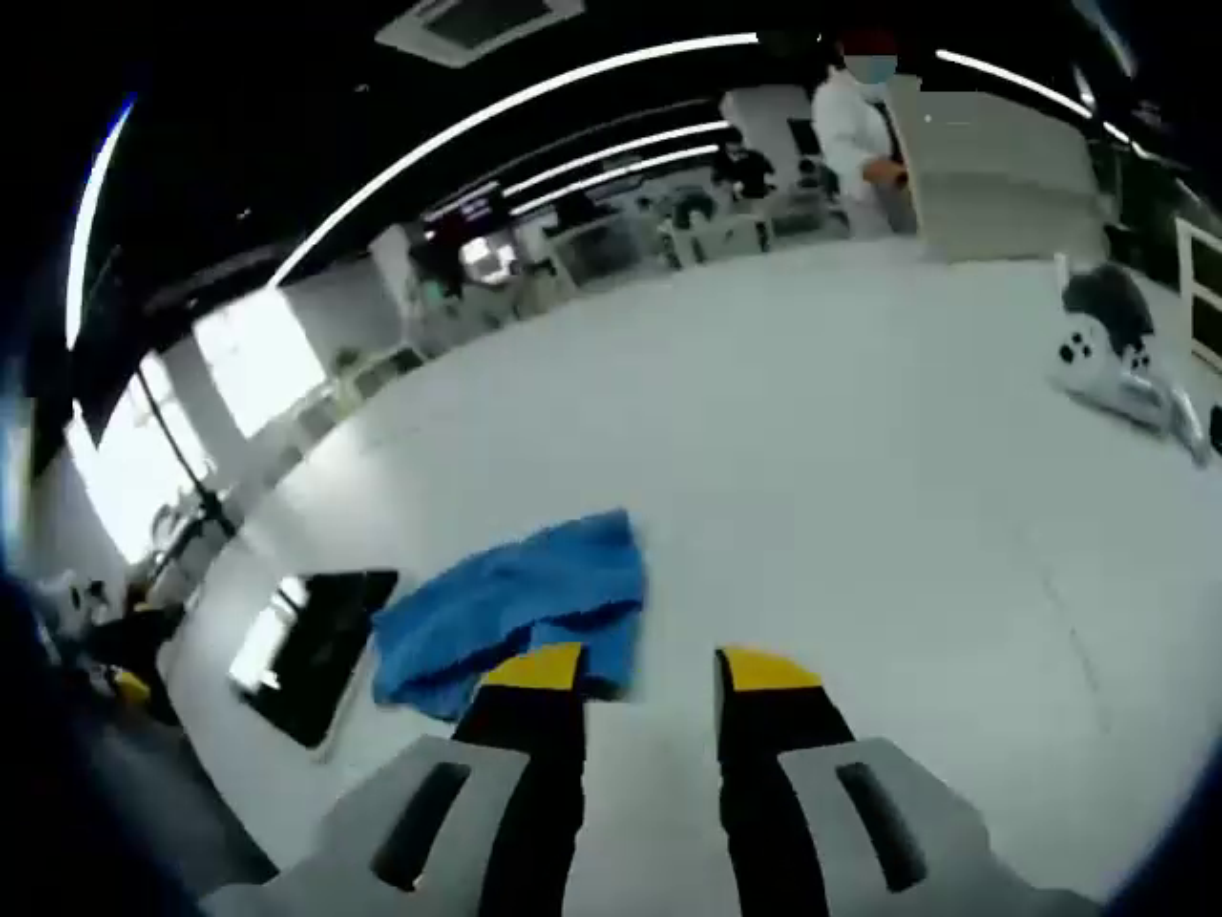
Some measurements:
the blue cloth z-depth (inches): 7.7
